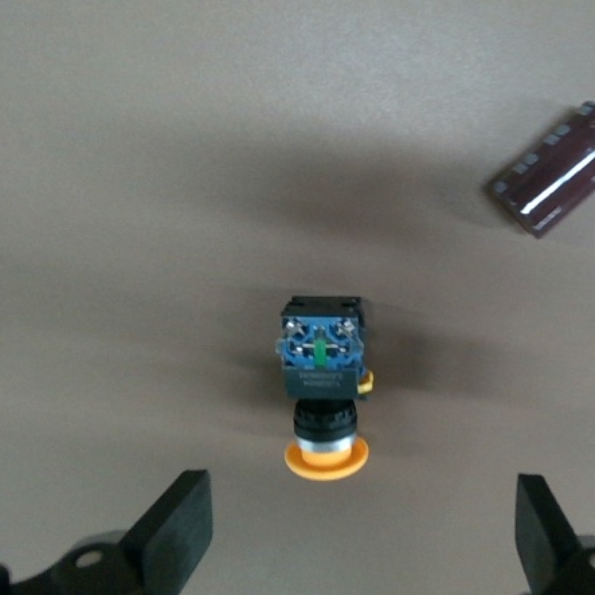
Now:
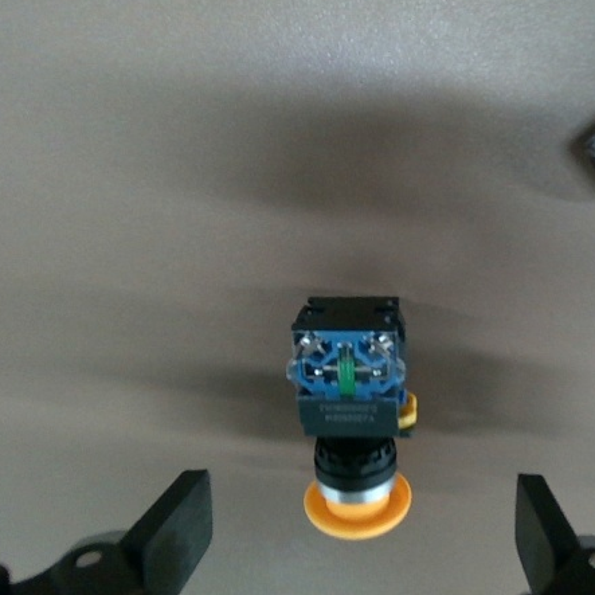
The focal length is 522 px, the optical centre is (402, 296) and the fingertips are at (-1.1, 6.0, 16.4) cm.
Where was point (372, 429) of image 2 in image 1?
[338, 393]
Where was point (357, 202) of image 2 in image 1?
[330, 224]
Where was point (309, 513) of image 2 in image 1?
[288, 462]
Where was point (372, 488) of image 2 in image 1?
[338, 440]
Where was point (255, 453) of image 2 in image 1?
[245, 425]
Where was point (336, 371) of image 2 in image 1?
[312, 348]
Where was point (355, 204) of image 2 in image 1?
[328, 226]
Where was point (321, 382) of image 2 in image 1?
[301, 356]
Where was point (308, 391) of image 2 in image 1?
[291, 363]
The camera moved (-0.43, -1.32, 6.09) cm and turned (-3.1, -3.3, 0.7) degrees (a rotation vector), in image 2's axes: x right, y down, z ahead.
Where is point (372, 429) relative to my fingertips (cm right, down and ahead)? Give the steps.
Same point in image 1: (338, 393)
Lens distortion: small
Without the rotation = (338, 393) rotated by (3.1, 3.3, -0.7) degrees = (370, 364)
Disparity in y = 364 - 429 = -65 px
Pixels from centre = 364 - 296 = 68 px
Depth = (focal length × move down - pixels from centre × move ahead) / disparity = (522 × (-1.32) - 68 × 6.09) / (-65) = (-689.04 - 414.12) / (-65) = -1103.16 / (-65) = 17.0 cm
Right of the camera = (x - centre x) × depth / focal length = (372 - 402) × 17.0 / 522 = -1.0 cm
Down from the camera = (y - centre y) × depth / focal length = (429 - 296) × 17.0 / 522 = 4.3 cm
Offset = (right, down, depth) - fingertips = (-1.0, 4.3, 17.0) - (-1.1, 6.0, 16.4) = (0.1, -1.7, 0.6) cm
If I closed now, would that point be between the fingertips? maybe
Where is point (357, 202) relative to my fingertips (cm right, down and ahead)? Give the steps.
Same point in image 1: (330, 224)
Lens distortion: small
Without the rotation = (330, 224) rotated by (3.1, 3.3, -0.7) degrees = (359, 196)
Disparity in y = 196 - 202 = -6 px, too small to triangulate
Depth ≈ 16.8 cm
Right of the camera = (x - centre x) × depth / focal length = (357 - 402) × 16.8 / 522 = -1.4 cm
Down from the camera = (y - centre y) × depth / focal length = (202 - 296) × 16.8 / 522 = -3.0 cm
Offset = (right, down, depth) - fingertips = (-1.4, -3.0, 16.8) - (-1.1, 6.0, 16.4) = (-0.3, -9.0, 0.4) cm
If I closed now, would that point be between the fingertips? no
